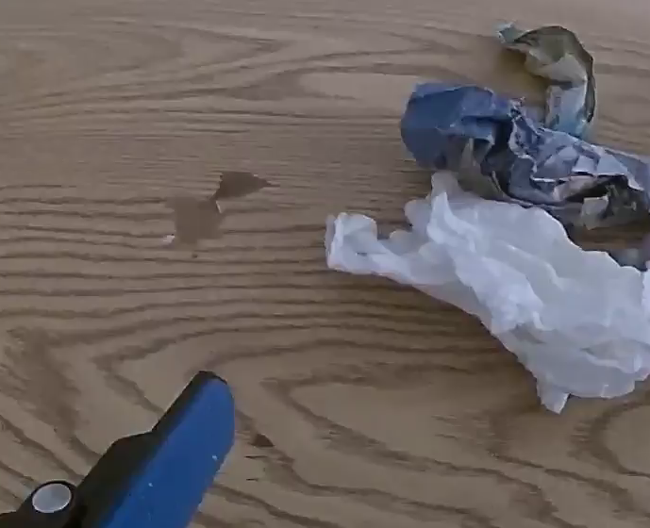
does point <242, 160> exceed 20 in in distance from the camera
Return a boolean. Answer: False
the depth at point <258, 516>? Roughly is fine. Reply in plain English. Answer: Its depth is about 6 in.
If you measured from the camera, would point <247, 310> or point <60, 157> be closer? Reply in plain English. Answer: Point <247, 310> is in front.
Between point <258, 516> and point <203, 102>, how far is it? Roughly is fine. Reply in plain English. Answer: Best guess: 7 in.
the depth at point <164, 246>? Roughly is fine. Reply in plain English. Answer: The camera is 8 in from point <164, 246>.
